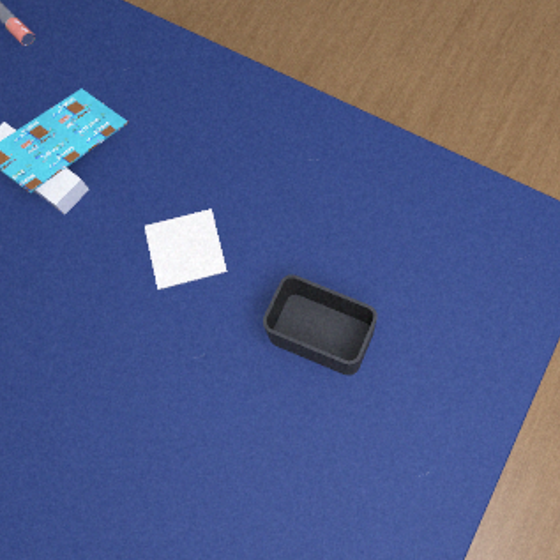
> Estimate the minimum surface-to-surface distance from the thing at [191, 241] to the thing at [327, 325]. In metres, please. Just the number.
0.069
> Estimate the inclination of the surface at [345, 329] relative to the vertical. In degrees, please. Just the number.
90
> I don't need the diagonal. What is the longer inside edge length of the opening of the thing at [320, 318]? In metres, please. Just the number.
0.094
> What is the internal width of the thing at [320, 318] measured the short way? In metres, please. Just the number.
0.055
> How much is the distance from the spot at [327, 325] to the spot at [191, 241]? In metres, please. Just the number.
0.174
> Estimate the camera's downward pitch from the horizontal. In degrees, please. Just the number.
72
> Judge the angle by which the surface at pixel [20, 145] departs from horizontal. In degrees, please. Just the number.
17
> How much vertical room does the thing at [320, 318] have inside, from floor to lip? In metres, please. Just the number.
0.057
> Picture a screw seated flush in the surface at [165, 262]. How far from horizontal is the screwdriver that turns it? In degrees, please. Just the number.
90
